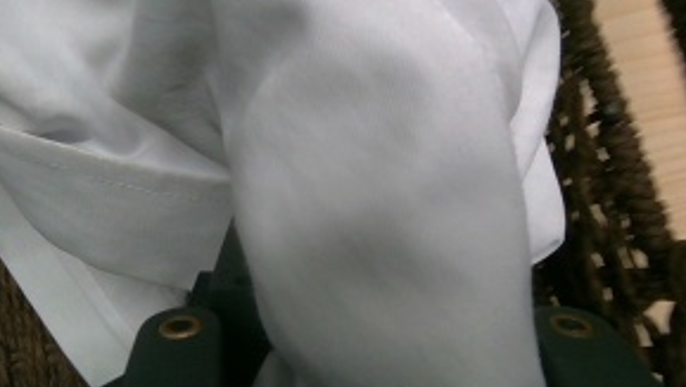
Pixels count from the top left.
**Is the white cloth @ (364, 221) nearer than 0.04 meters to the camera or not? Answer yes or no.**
no

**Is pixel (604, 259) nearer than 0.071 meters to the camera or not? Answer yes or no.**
no

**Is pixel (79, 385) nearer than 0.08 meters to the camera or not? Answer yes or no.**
no

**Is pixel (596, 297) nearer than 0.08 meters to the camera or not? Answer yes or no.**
no

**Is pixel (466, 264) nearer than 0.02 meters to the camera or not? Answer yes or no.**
no

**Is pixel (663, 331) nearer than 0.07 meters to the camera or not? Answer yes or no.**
no

